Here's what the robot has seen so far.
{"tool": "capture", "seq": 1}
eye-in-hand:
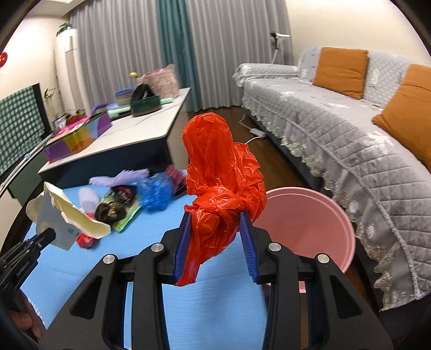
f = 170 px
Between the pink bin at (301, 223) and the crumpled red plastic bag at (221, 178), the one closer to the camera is the crumpled red plastic bag.
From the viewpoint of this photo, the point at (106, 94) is 1.735 meters away.
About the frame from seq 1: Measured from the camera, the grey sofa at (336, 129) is 0.418 meters away.
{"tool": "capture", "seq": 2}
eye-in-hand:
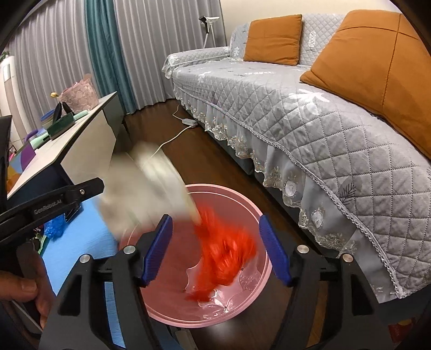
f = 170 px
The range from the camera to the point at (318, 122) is 0.237 meters.
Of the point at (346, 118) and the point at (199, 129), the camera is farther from the point at (199, 129).
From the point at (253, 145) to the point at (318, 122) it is 0.255 meters.
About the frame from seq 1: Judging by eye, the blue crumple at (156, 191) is 0.311 meters from the camera.
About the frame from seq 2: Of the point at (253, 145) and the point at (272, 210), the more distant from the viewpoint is the point at (272, 210).
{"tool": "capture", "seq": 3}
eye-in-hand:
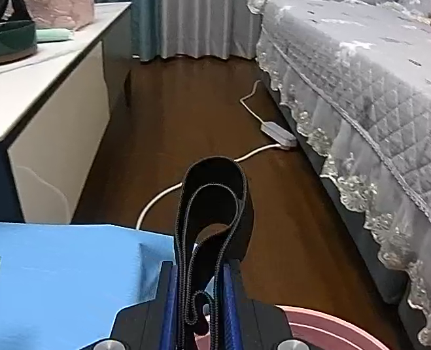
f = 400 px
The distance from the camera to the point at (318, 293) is 0.735 meters.
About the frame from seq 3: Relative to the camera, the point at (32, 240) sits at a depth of 0.374 meters.
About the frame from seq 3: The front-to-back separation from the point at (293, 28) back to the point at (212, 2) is 0.889 meters.
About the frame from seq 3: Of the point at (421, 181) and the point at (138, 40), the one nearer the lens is the point at (421, 181).
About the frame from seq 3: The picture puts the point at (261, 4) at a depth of 1.535 meters.
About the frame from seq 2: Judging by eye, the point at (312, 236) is 0.378 meters from the camera.
